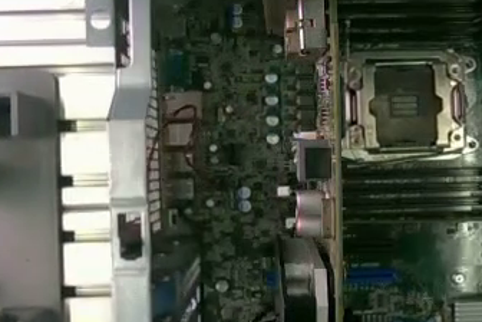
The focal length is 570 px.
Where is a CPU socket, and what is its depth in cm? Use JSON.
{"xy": [403, 94], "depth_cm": 39.8}
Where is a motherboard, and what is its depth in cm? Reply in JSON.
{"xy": [471, 130], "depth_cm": 40.2}
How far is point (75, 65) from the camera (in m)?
0.413
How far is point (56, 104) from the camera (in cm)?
41.2
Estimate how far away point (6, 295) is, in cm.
40.7
